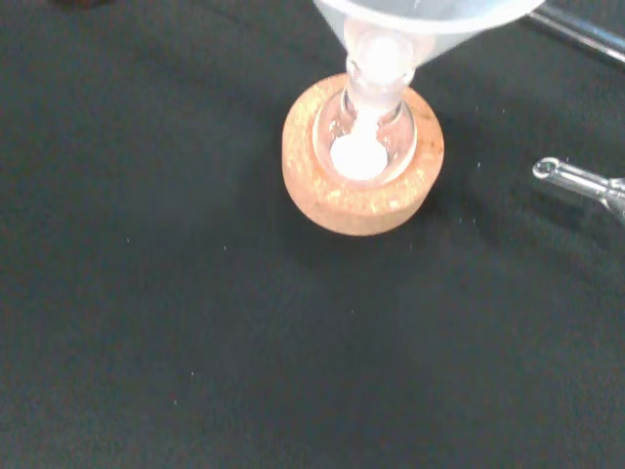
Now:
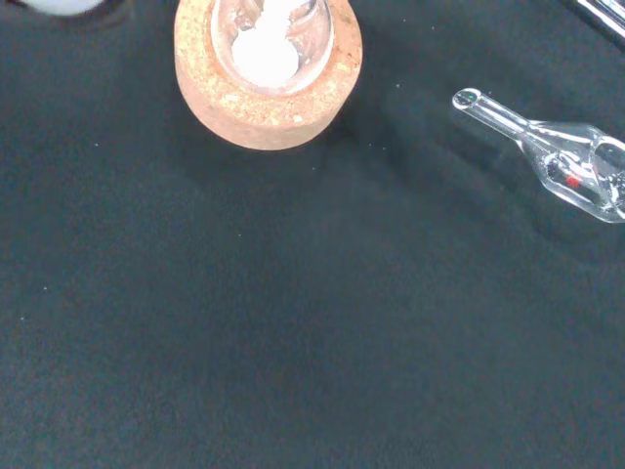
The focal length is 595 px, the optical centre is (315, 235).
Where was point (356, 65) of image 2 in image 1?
[440, 152]
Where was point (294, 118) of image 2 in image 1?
[390, 204]
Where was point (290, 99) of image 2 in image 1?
[385, 188]
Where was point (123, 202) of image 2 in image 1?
[250, 293]
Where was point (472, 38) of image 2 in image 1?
[542, 113]
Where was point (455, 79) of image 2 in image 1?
[532, 151]
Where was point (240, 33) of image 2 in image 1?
[336, 139]
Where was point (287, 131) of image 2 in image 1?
[385, 216]
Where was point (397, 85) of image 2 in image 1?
[479, 164]
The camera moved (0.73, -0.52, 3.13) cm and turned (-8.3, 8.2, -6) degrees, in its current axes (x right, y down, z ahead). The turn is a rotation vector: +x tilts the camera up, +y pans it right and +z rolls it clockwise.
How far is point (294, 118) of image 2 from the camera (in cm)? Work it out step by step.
Match in image 1: (390, 204)
Lens distortion: small
With the camera's turn undone = (390, 204) rotated by (8.3, -8.2, 6) degrees = (312, 121)
Shift in x = 312 - 294 = 18 px
Pixels from centre = 312 - 315 = -3 px
Depth = (focal length × move right - pixels from centre × move ahead) / shift = (595 × 0.73 - (-3) × 3.13) / 18 = (434.35 - (-9.39)) / 18 = 443.74 / 18 = 24.7 cm
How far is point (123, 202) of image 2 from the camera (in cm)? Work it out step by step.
Match in image 1: (250, 293)
Lens distortion: small
With the camera's turn undone = (250, 293) rotated by (8.3, -8.2, 6) degrees = (161, 195)
Shift in x = 161 - 123 = 38 px
Pixels from centre = 161 - 315 = -154 px
Depth = (focal length × move right - pixels from centre × move ahead) / shift = (595 × 0.73 - (-154) × 3.13) / 38 = (434.35 - (-482.02)) / 38 = 916.37 / 38 = 24.1 cm
